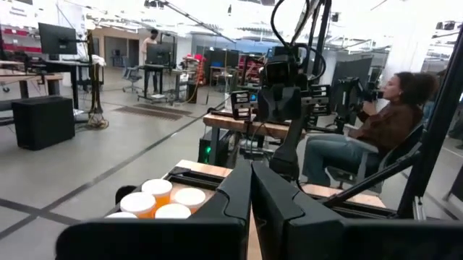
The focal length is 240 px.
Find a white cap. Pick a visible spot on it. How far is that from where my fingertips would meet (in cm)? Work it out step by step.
Where the fingertips would meet: pixel (254, 172), depth ≈ 11.0 cm
White cap: pixel (174, 210), depth ≈ 30.7 cm
Forward = object depth − fingertip depth = 30.7 − 11.0 = 19.7 cm
Right of the fingertips ≈ -8.7 cm
Down from the fingertips ≈ 8.5 cm
Total distance = √(forward² + right² + down²) = √(19.7² + (-8.7)² + 8.5²) = 23.2 cm
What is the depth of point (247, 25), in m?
5.068
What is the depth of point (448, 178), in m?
3.274
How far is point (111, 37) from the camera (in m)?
5.717
